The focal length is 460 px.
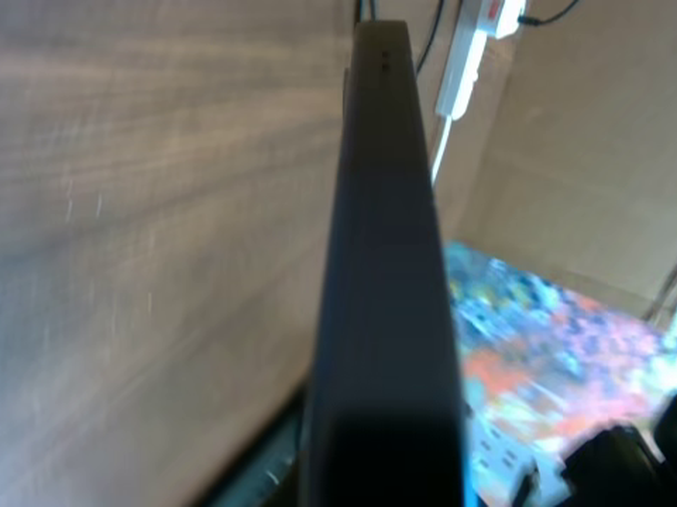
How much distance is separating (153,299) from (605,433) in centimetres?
26.1

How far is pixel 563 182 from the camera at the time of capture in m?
0.88

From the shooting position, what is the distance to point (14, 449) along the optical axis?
0.731ft

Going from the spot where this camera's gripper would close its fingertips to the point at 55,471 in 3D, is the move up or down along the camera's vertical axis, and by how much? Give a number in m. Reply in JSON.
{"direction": "down", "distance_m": 0.079}

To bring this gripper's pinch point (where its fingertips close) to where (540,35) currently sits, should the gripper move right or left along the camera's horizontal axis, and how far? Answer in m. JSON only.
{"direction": "right", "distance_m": 0.360}

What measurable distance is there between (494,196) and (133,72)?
0.88m

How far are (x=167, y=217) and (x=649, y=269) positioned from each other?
3.105 feet

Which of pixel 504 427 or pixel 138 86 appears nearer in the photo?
pixel 138 86

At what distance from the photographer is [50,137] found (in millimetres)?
178

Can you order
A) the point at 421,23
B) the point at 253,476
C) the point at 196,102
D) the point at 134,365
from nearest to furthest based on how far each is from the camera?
1. the point at 253,476
2. the point at 196,102
3. the point at 134,365
4. the point at 421,23

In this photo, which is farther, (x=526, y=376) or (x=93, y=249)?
(x=526, y=376)

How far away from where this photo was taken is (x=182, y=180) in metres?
0.24

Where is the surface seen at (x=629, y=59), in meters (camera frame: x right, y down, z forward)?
(0.506, -0.338, 0.746)

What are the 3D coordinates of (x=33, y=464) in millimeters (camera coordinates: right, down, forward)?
(-147, 102, 235)

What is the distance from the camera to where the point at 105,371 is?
0.25 m

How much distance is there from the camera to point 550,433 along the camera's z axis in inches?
45.58

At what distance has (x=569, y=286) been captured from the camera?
96.2cm

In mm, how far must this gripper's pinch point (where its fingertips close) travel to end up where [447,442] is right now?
49

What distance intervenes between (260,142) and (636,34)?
77.3cm

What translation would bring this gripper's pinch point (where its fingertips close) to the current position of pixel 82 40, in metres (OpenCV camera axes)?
(-0.100, -0.111, 0.079)

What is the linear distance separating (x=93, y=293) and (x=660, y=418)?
27.8 cm

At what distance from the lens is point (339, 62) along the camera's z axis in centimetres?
32.1

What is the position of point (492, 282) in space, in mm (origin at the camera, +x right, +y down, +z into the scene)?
(365, 68, 1054)

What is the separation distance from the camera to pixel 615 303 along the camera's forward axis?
92.6 centimetres

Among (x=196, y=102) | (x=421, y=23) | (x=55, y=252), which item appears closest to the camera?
(x=55, y=252)

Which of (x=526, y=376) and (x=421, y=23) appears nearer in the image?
(x=421, y=23)

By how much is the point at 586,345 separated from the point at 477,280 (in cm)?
29.0
